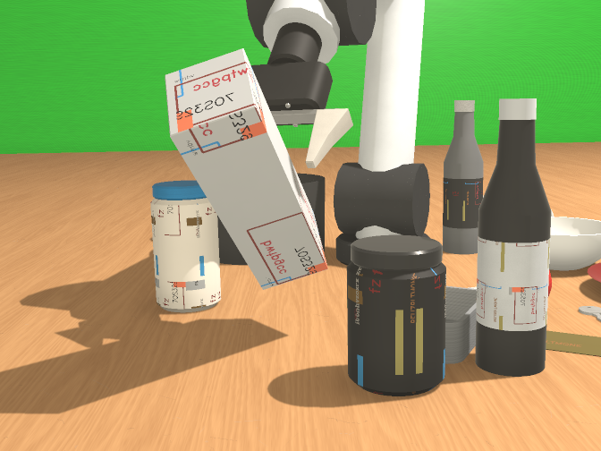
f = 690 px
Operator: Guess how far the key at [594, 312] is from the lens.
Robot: about 0.733 m
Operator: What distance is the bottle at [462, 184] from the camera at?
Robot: about 1.026 m
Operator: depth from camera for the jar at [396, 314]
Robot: about 0.529 m
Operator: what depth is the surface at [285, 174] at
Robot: about 0.578 m
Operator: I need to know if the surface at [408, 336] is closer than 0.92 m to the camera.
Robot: yes
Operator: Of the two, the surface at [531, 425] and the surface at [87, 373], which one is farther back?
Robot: the surface at [87, 373]
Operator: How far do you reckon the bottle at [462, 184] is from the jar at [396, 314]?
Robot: about 0.541 m
